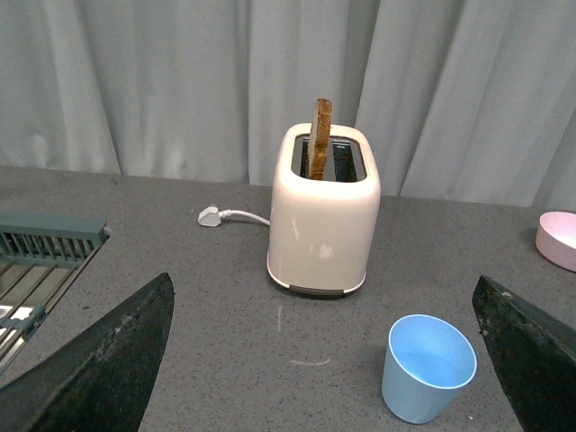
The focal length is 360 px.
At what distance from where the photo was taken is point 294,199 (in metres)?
0.40

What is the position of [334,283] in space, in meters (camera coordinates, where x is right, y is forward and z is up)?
(0.060, 0.459, -0.080)

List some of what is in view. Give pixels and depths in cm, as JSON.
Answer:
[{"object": "grey rack", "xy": [40, 261], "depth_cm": 58.8}]

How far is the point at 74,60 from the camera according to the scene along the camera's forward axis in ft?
2.04

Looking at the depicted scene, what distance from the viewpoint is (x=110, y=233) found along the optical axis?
1.927 ft

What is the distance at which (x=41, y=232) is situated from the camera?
0.57m

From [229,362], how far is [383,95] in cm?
48.8

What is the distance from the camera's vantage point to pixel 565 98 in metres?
0.60

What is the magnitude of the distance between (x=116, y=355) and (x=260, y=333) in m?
0.37

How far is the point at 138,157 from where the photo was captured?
745mm

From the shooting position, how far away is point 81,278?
19.44 inches

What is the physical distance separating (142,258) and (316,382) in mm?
310

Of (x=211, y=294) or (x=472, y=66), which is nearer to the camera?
(x=211, y=294)

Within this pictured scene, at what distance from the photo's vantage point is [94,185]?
713 millimetres

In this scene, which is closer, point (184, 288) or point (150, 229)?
point (184, 288)

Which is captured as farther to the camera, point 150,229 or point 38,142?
point 38,142

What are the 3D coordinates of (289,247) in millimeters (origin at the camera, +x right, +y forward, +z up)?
(2, 437, -31)

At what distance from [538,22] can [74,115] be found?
814 mm
